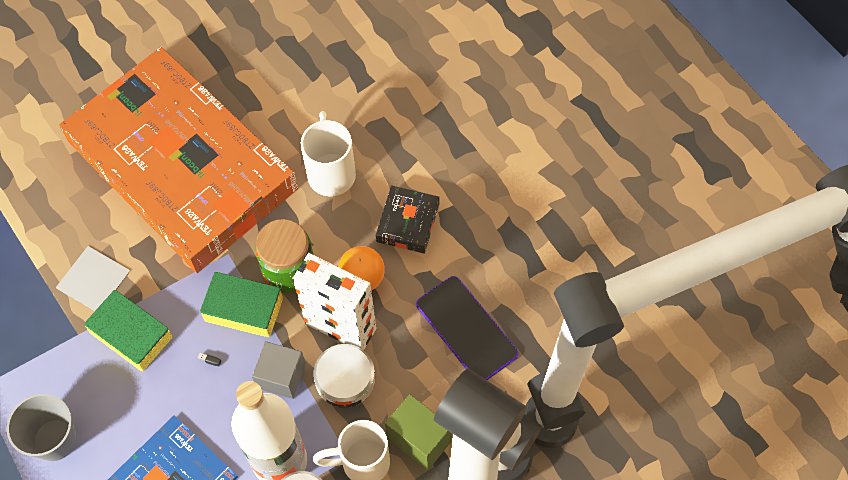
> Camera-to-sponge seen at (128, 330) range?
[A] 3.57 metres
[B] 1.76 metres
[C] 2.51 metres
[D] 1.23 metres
[B]
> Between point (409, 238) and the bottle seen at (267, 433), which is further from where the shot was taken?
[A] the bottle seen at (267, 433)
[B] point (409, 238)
[B]
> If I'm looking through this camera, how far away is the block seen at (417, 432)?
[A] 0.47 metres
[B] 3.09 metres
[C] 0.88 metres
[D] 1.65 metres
[D]
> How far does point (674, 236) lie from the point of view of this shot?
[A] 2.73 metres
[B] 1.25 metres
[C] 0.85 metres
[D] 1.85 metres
[D]
